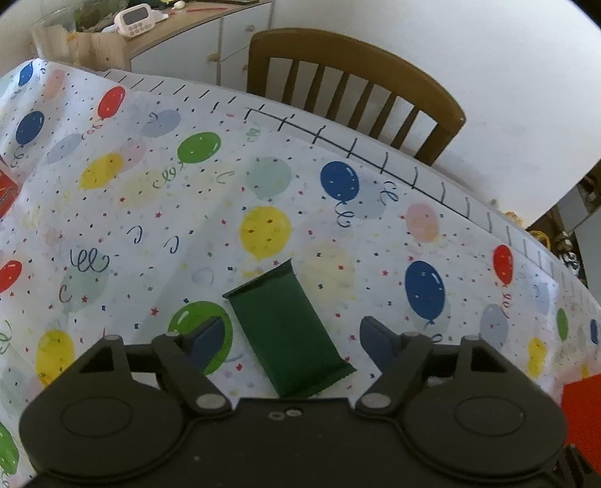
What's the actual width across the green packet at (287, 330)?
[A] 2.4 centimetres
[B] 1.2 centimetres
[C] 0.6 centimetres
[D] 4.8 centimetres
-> [D] 4.8 centimetres
